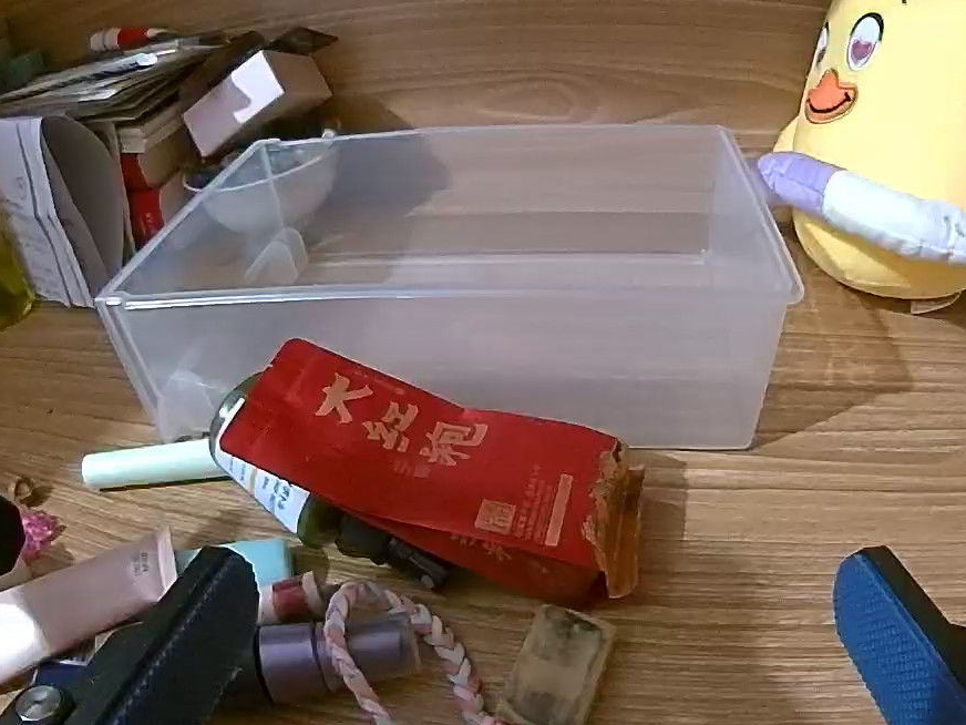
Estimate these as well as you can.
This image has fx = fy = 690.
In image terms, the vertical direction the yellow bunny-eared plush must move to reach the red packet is down.
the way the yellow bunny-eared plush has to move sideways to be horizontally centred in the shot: left.
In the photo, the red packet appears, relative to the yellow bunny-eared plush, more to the left.
